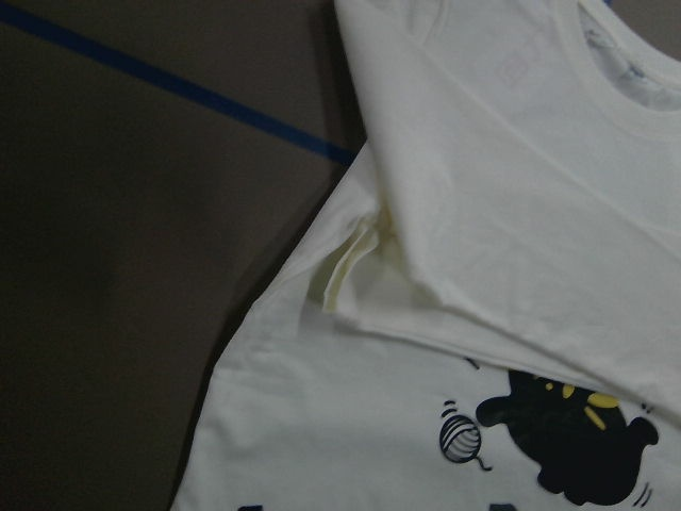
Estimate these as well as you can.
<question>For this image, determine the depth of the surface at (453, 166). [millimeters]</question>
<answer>327 millimeters</answer>
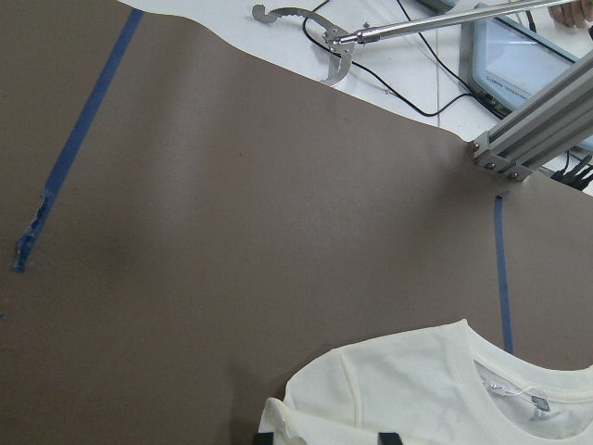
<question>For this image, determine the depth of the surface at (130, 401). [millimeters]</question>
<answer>266 millimeters</answer>
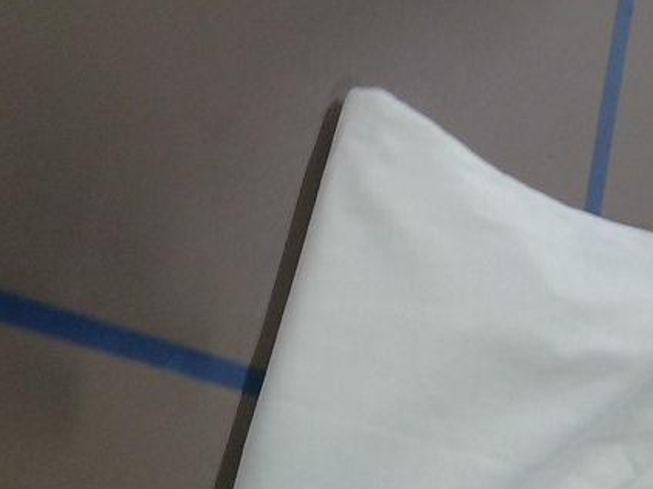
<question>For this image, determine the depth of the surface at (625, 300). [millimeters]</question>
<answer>330 millimeters</answer>
